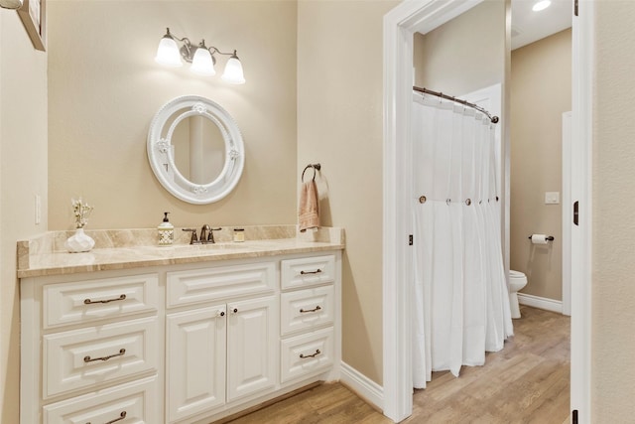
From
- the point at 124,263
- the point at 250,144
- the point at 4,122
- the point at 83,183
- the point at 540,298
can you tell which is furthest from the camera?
the point at 540,298

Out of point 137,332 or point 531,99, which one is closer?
point 137,332

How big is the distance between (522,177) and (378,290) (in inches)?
111

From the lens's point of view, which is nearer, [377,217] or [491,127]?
[377,217]

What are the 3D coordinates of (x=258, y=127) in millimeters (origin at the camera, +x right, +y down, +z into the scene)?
(-449, -641, 2424)

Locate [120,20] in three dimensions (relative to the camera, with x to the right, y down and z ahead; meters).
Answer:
(-1.18, -1.15, 1.91)

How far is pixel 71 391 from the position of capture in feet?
4.22

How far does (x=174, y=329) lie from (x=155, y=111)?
4.41ft

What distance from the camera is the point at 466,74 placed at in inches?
123

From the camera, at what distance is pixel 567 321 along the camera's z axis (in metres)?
3.06

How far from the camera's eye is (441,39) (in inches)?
134

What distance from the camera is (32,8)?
1.22 meters

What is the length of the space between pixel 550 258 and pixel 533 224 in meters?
0.39

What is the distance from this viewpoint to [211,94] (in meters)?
2.23

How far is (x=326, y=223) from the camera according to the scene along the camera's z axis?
2.24 m

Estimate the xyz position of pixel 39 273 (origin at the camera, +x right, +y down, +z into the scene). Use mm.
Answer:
(-1052, 233, 1206)

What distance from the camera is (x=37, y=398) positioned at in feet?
4.02

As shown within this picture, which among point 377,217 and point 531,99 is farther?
point 531,99

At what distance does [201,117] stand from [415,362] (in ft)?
7.01

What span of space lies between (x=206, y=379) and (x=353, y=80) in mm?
1874

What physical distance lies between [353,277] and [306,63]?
1.67 meters

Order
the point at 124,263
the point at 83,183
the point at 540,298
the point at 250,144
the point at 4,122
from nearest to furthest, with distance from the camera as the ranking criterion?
1. the point at 4,122
2. the point at 124,263
3. the point at 83,183
4. the point at 250,144
5. the point at 540,298

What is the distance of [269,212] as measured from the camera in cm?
248
